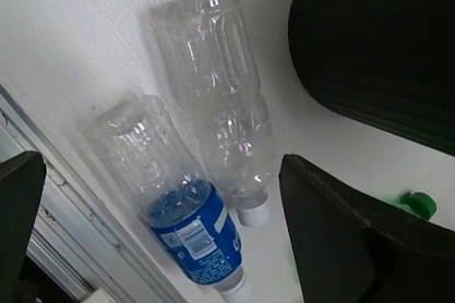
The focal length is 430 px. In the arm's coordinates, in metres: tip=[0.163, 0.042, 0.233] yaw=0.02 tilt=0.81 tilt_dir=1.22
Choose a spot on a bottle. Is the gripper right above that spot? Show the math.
Bottle: pixel (138, 143)
Spot straight below the gripper: (77, 97)
Gap right in the image ≈ 0.051 m
Gap up in the image ≈ -0.042 m
Image right, in the arm's axes = (cos(yaw), sin(yaw)) = (cos(0.02), sin(0.02)) = (1.000, 0.020)
Image up, in the arm's axes = (-sin(yaw), cos(yaw)) = (-0.020, 1.000)
Move = gap right · image right + gap up · image up = 0.051 · (1.000, 0.020) + (-0.042) · (-0.020, 1.000) = (0.052, -0.041) m
Target = tip + move = (0.163, 0.042) + (0.052, -0.041) = (0.215, 0.001) m
Distance to move = √(0.052² + (-0.041)²) = 0.066 m
Lined up (within 0.02 m)? 0.066 ≥ 0.02, so no
